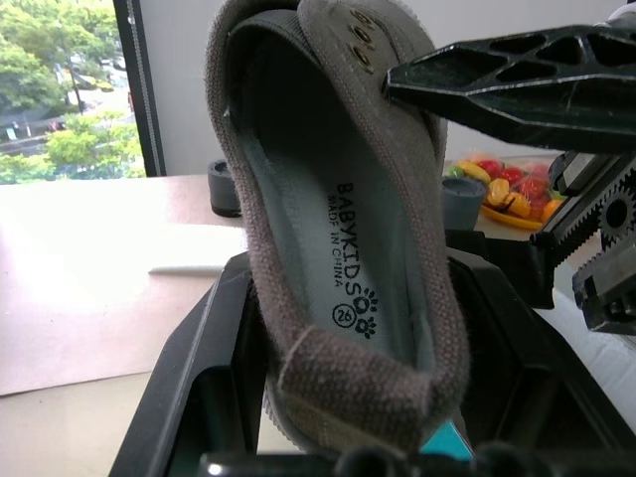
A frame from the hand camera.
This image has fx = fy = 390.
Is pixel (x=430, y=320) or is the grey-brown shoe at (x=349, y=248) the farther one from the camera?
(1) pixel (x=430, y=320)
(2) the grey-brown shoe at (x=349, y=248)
2
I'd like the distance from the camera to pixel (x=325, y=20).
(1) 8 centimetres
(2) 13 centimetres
1
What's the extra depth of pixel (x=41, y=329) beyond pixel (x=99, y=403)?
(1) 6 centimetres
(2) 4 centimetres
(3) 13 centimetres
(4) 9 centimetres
1
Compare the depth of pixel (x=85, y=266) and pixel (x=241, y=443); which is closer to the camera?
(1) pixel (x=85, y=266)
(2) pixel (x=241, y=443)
2
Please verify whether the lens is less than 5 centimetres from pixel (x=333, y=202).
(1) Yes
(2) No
2
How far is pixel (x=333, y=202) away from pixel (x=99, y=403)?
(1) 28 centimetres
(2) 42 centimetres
1
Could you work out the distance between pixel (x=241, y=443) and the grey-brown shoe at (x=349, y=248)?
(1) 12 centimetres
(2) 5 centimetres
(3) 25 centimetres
2
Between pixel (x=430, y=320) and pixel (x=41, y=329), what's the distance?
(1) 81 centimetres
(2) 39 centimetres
2
